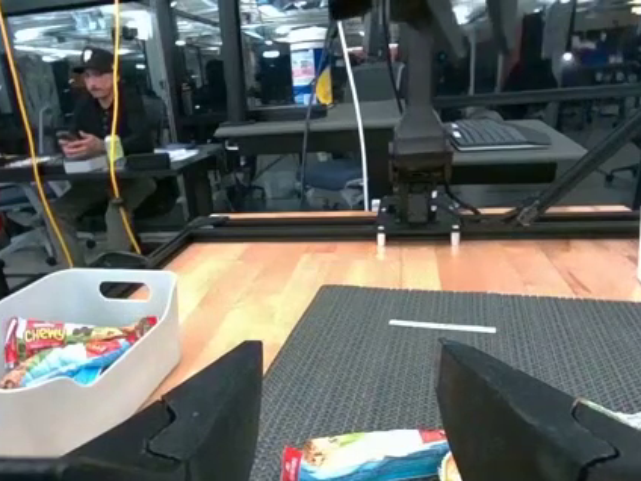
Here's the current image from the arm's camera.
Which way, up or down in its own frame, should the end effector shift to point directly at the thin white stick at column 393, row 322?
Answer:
down
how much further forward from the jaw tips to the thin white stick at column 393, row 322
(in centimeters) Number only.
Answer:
36.9
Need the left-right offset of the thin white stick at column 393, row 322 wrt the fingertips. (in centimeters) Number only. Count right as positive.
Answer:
9.0
